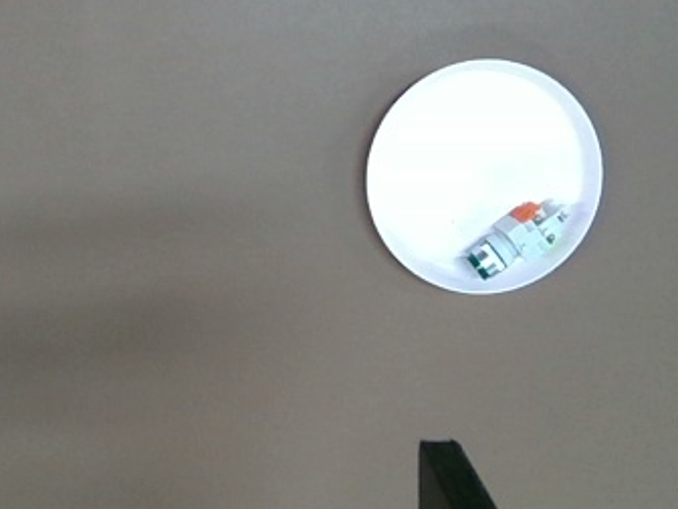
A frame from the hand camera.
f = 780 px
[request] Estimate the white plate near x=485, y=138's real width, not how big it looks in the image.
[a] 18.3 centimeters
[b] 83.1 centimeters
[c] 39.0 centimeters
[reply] [a] 18.3 centimeters
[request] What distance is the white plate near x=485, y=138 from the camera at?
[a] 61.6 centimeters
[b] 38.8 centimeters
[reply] [a] 61.6 centimeters
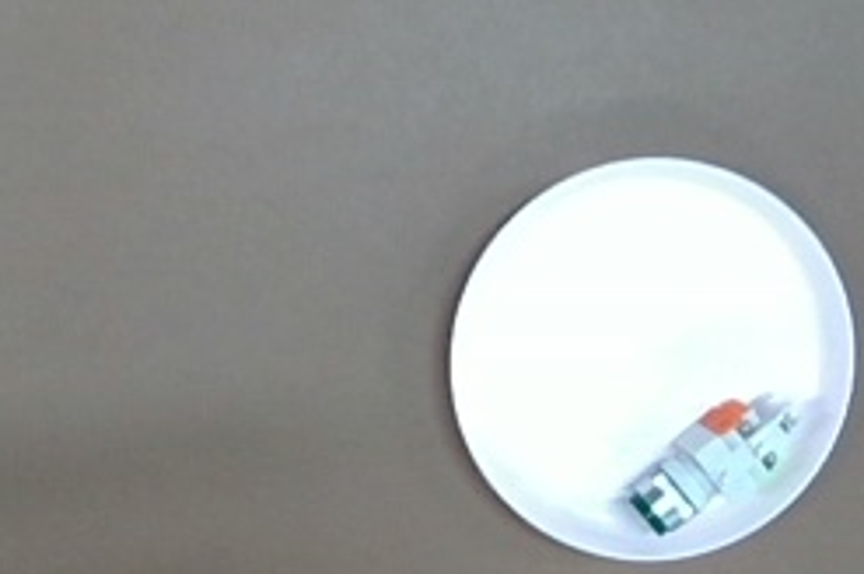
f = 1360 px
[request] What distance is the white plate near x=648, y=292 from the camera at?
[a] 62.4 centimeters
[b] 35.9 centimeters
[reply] [a] 62.4 centimeters
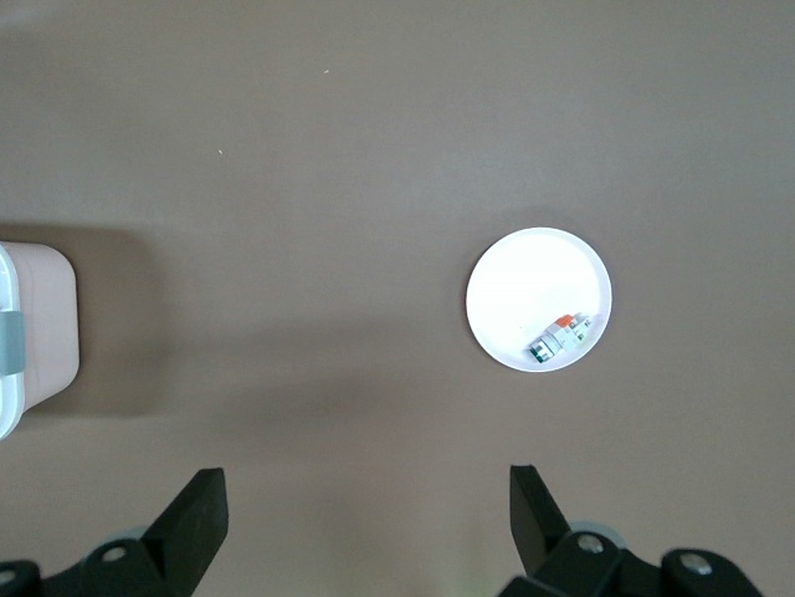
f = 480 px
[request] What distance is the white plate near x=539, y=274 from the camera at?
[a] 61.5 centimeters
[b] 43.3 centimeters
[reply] [a] 61.5 centimeters
